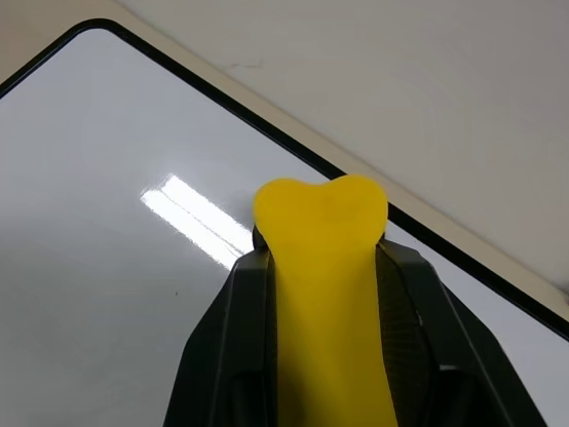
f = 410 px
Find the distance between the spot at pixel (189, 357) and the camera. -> 6.5 cm
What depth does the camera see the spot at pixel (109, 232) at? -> 12.2 cm
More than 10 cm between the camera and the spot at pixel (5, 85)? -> Yes
